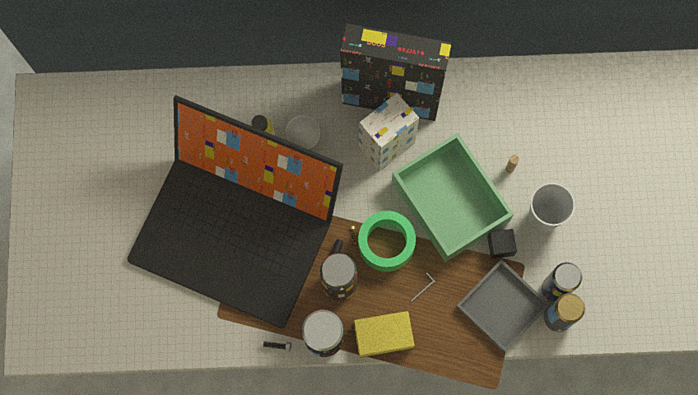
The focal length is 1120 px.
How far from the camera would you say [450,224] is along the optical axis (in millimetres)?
2160

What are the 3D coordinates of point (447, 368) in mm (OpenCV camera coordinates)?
(184, 319, 2095)

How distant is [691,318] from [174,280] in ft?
3.218

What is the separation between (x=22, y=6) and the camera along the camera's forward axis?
2.099 metres

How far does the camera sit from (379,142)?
2.037m

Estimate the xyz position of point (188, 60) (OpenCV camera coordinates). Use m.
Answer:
(-0.342, -0.293, 2.391)

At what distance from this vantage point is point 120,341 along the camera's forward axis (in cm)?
211.4

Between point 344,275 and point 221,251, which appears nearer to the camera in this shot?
point 344,275

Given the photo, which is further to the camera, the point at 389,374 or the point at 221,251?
the point at 389,374

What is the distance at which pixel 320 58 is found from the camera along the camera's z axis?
2404mm

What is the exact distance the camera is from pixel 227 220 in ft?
7.077

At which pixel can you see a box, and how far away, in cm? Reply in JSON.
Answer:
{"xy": [388, 132], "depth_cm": 204.2}

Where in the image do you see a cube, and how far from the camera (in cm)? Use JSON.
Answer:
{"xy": [501, 243], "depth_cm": 210.7}

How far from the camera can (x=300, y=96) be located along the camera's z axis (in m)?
2.231

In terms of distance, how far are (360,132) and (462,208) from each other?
0.841ft

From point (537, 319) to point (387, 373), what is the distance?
889 mm

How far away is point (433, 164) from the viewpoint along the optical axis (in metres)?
2.190

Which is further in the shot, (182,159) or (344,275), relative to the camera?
(182,159)

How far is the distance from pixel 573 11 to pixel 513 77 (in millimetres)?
174
